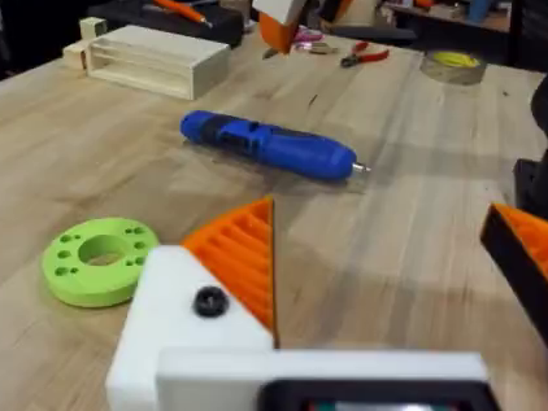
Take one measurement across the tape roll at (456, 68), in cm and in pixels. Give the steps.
Physical size ≈ 10.1 cm
Opposite edges: (422, 64), (484, 71)
Apparent size = √((484 - 422)² + (71 - 64)²) = 62 px
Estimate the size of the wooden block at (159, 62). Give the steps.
Physical size ≈ 20.6 cm
Opposite edges: (88, 48), (224, 75)
Apparent size = √((224 - 88)² + (75 - 48)²) = 139 px
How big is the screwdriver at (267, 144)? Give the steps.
Physical size ≈ 22.3 cm
Opposite edges: (180, 123), (369, 170)
Apparent size = √((369 - 180)² + (170 - 123)²) = 195 px
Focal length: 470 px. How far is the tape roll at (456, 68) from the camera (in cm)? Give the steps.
Distance from the camera = focal length × physical size / apparent size = 470 × 10.1 / 62 = 76.6 cm
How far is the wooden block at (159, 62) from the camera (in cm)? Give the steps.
Distance from the camera = focal length × physical size / apparent size = 470 × 20.6 / 139 = 69.7 cm
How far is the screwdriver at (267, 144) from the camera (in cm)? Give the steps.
Distance from the camera = focal length × physical size / apparent size = 470 × 22.3 / 195 = 53.7 cm
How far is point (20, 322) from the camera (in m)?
0.337
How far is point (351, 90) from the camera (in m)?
0.737
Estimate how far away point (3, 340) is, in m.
0.324
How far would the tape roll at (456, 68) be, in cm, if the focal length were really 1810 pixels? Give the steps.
Distance from the camera = focal length × physical size / apparent size = 1810 × 10.1 / 62 = 294.9 cm
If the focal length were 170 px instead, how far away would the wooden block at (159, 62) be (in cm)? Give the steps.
Distance from the camera = focal length × physical size / apparent size = 170 × 20.6 / 139 = 25.2 cm
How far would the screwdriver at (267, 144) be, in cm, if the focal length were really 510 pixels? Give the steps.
Distance from the camera = focal length × physical size / apparent size = 510 × 22.3 / 195 = 58.3 cm
